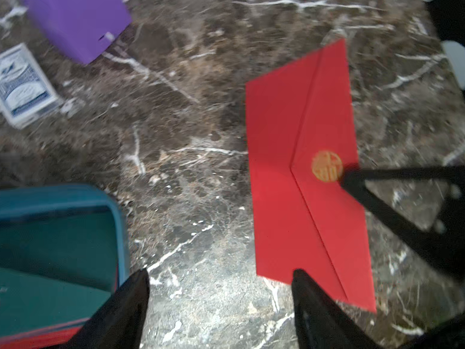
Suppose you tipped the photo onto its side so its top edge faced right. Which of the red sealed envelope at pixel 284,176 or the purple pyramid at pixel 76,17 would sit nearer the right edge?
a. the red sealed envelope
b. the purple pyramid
b
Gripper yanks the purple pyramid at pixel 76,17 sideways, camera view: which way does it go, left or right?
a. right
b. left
a
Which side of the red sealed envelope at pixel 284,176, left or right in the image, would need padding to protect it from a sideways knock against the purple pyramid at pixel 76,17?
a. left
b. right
a
